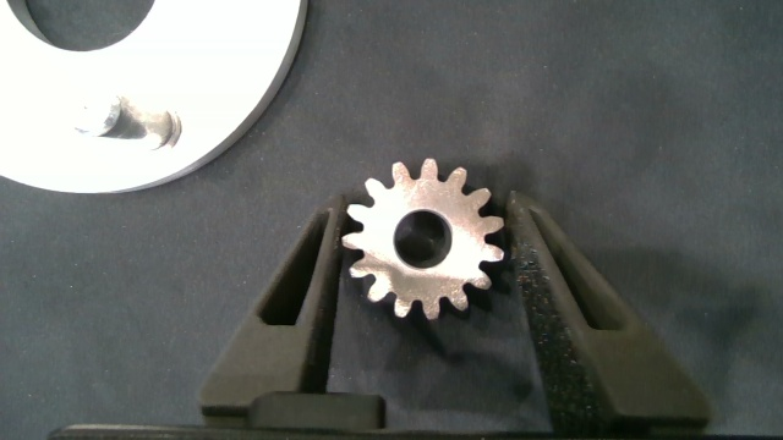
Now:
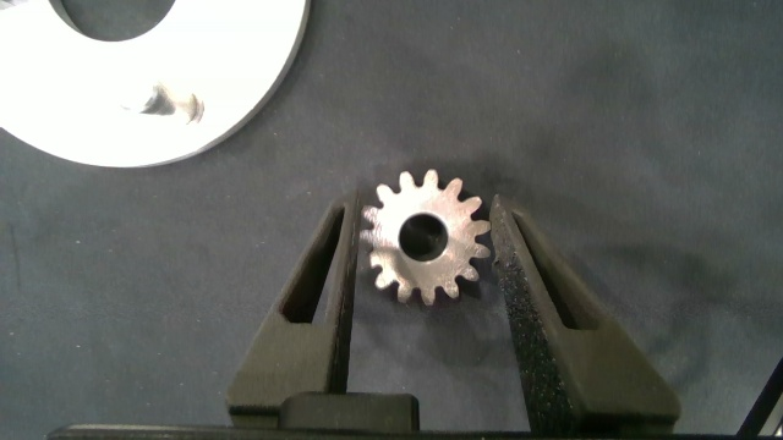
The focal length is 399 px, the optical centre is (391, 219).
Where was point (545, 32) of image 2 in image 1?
[573, 49]
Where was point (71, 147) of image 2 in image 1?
[28, 169]
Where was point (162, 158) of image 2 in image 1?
[131, 184]
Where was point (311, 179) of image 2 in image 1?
[302, 211]
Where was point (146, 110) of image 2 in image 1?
[106, 133]
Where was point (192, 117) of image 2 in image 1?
[166, 140]
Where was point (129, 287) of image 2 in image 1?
[90, 330]
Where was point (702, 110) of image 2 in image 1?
[755, 141]
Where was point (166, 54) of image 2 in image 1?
[140, 66]
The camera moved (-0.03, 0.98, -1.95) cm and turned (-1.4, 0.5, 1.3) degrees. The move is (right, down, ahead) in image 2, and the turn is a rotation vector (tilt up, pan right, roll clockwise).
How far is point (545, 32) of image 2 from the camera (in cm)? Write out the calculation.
In image 1: (573, 49)
Lens distortion: small
Without the rotation = (573, 49) rotated by (1.4, -0.5, -1.3) degrees = (567, 34)
Shift in x = 567 − 545 = 22 px
Pixels from centre = 567 − 391 = 176 px
Depth = (focal length × move right − pixels from centre × move ahead) / shift = (399 × (-0.03) − 176 × (-1.95)) / 22 = (-11.97 − (-343.2)) / 22 = 331.23 / 22 = 15.1 cm
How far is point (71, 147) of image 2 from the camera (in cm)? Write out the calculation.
In image 1: (28, 169)
Lens distortion: small
Without the rotation = (28, 169) rotated by (1.4, -0.5, -1.3) degrees = (19, 167)
Shift in x = 19 − 71 = -52 px
Pixels from centre = 19 − 391 = -372 px
Depth = (focal length × move right − pixels from centre × move ahead) / shift = (399 × (-0.03) − (-372) × (-1.95)) / (-52) = (-11.97 − 725.4) / (-52) = -737.37 / (-52) = 14.2 cm
